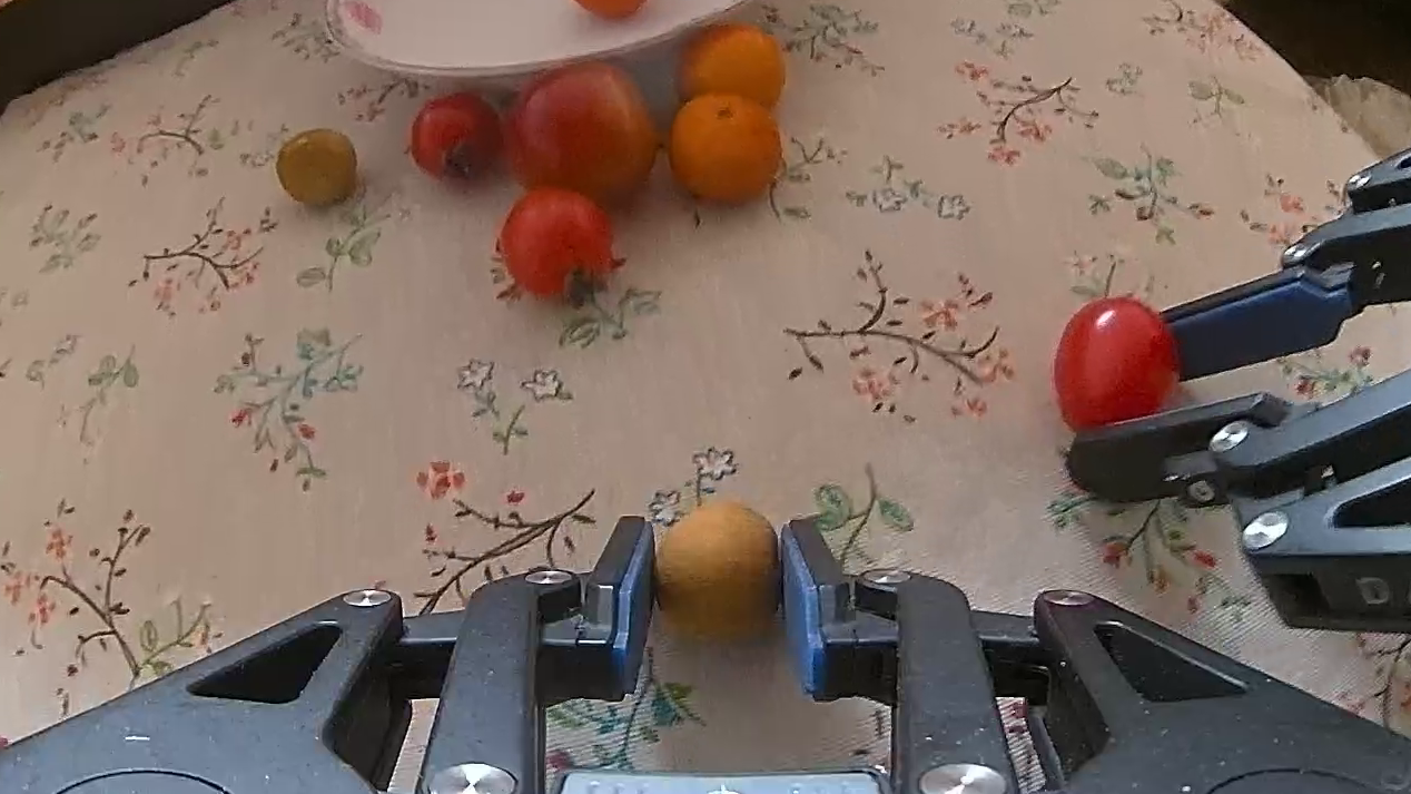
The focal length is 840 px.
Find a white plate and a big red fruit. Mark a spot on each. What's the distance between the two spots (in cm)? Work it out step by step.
White plate: pixel (392, 11), depth ≈ 29.2 cm
Big red fruit: pixel (583, 128), depth ≈ 21.3 cm
Difference across the image ≈ 11.9 cm
Depth difference = 29.2 − 21.3 = 7.9 cm
Total distance = √(difference across the image² + depth difference²) = √(11.9² + 7.9²) = 14.3 cm
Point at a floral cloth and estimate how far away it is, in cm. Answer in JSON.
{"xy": [948, 65], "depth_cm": 27.3}
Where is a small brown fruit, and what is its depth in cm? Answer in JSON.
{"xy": [717, 568], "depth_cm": 14.1}
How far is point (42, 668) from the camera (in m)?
0.147
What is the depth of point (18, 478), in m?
0.182
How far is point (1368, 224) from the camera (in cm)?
13.3
